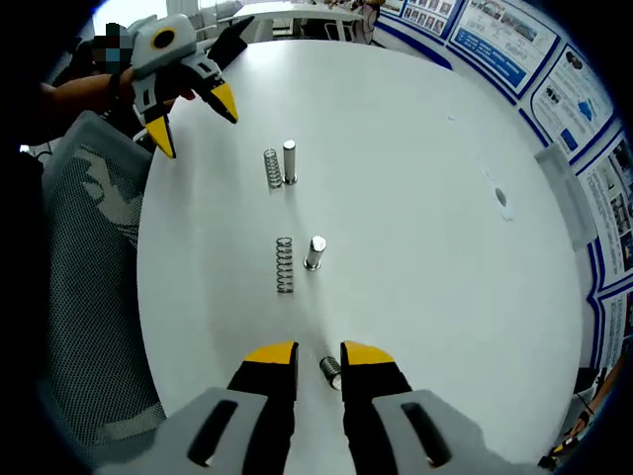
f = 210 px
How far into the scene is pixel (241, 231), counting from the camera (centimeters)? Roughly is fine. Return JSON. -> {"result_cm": 21}
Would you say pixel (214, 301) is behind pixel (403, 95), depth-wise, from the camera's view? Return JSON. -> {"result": false}
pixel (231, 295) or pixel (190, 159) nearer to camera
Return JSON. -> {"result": "pixel (231, 295)"}
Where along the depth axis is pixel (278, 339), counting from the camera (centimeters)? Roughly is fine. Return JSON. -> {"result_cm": 18}
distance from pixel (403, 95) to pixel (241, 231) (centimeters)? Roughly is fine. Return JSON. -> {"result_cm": 43}
